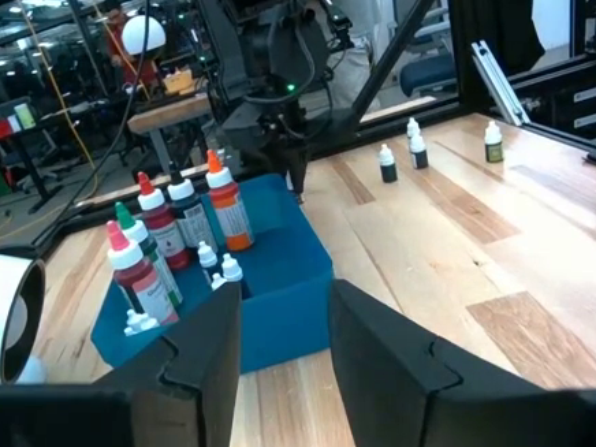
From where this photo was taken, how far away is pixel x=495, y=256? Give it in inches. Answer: Pixel x=495, y=256 sits about 15.9 in away.
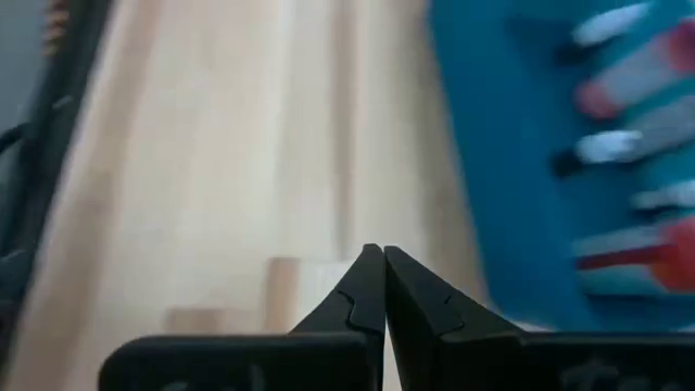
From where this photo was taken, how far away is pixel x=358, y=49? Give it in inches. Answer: Pixel x=358, y=49 sits about 9.3 in away.
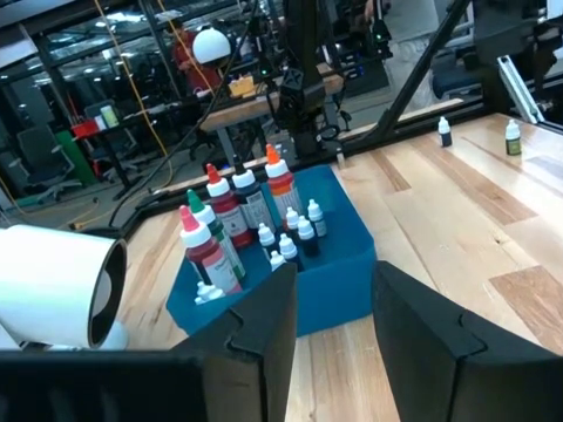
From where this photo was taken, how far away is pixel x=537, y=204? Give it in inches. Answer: Pixel x=537, y=204 sits about 15.7 in away.
